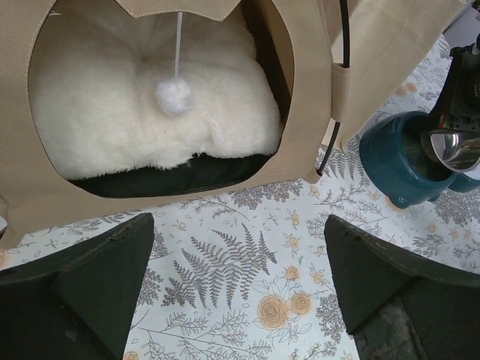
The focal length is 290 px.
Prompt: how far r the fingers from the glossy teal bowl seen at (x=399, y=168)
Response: The glossy teal bowl seen at (x=399, y=168) is 40.4 cm away.

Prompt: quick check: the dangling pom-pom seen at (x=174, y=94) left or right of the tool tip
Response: My answer: left.

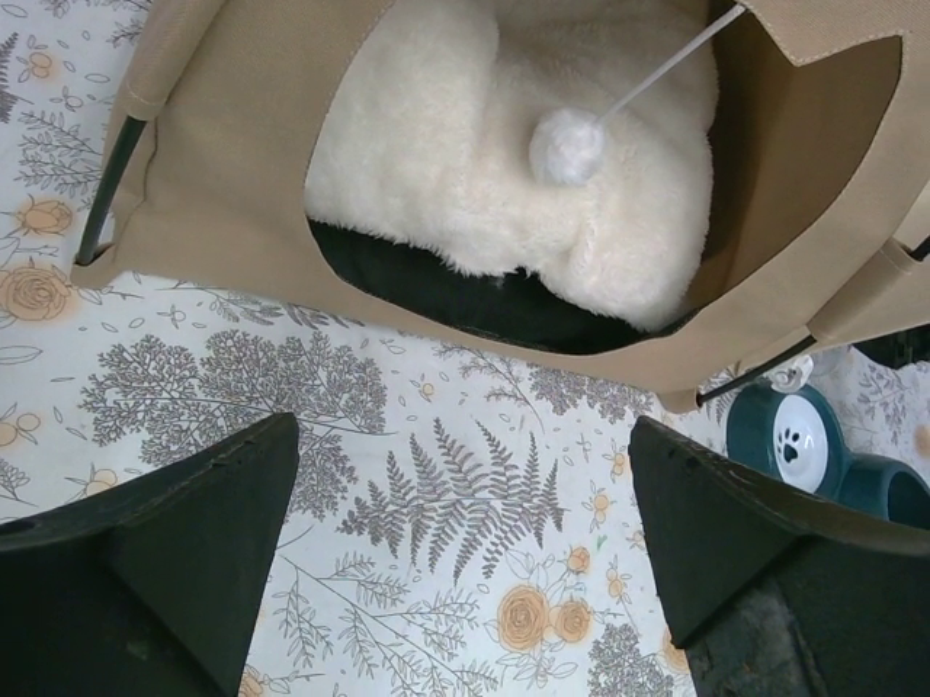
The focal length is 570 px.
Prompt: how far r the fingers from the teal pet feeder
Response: The teal pet feeder is 44.9 cm away.

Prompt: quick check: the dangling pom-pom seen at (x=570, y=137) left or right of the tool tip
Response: My answer: right.

